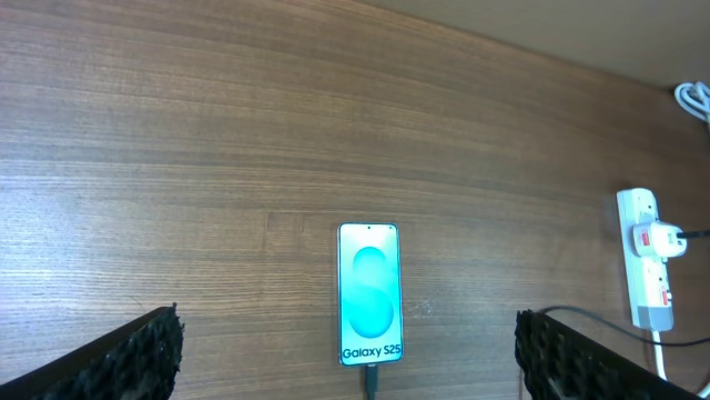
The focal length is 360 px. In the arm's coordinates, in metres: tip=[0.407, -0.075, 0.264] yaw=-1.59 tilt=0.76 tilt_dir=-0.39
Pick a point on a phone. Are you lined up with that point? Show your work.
Phone: pixel (368, 240)
Where the gripper would land if it went straight down: (260, 298)
Offset right in the image ≈ 0.110 m
Offset up in the image ≈ 0.062 m
Image right, in the arm's axes = (cos(yaw), sin(yaw)) = (cos(-1.59), sin(-1.59)) = (-0.019, -1.000)
Image up, in the arm's axes = (-sin(yaw), cos(yaw)) = (1.000, -0.019)
Move = offset right × image right + offset up × image up = 0.110 × (-0.019, -1.000) + 0.062 × (1.000, -0.019) = (0.060, -0.111) m
New position = tip + move = (0.407, -0.075) + (0.060, -0.111) = (0.467, -0.186) m
Distance to move = √(0.060² + (-0.111)²) = 0.126 m
Lined up (within 0.02 m)? 0.126 ≥ 0.02, so no
